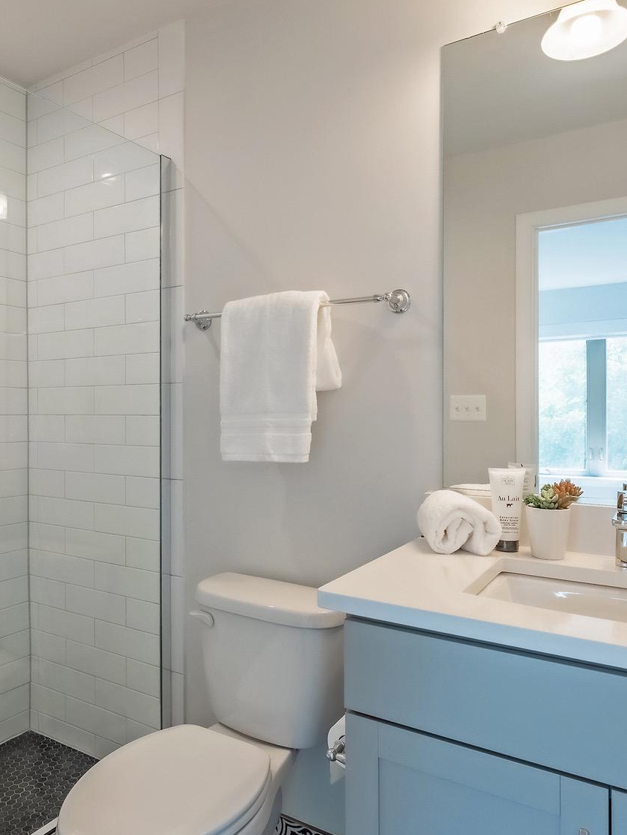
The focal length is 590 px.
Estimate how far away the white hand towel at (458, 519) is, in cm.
134.5
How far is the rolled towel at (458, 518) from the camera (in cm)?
134.5
